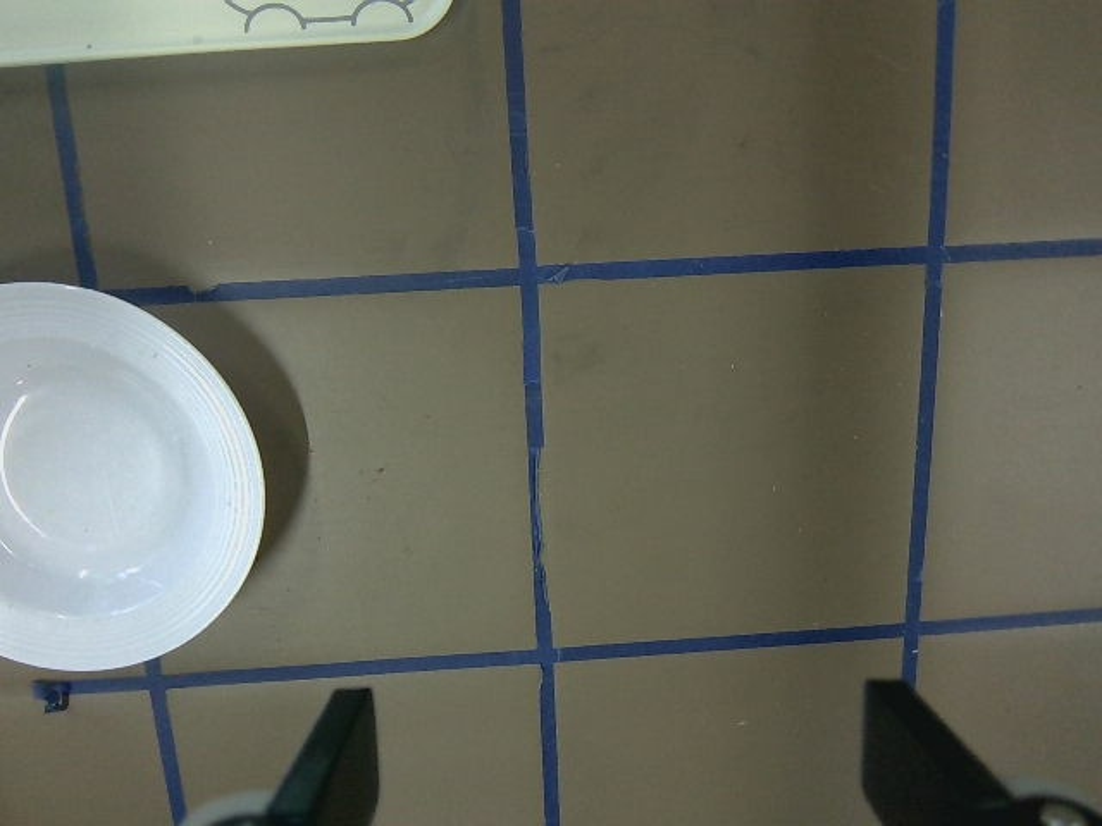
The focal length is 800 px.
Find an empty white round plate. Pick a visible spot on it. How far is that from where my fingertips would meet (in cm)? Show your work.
Where the fingertips would meet: pixel (615, 706), depth ≈ 16.0 cm
Empty white round plate: pixel (119, 499), depth ≈ 46.7 cm
Forward = object depth − fingertip depth = 46.7 − 16.0 = 30.7 cm
Right of the fingertips ≈ -27.0 cm
Down from the fingertips ≈ -0.6 cm
Straight-line distance = √(forward² + right² + down²) = √(30.7² + (-27.0)² + (-0.6)²) = 40.9 cm
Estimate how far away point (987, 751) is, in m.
0.545
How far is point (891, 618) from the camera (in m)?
0.518
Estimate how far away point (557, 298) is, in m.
0.461
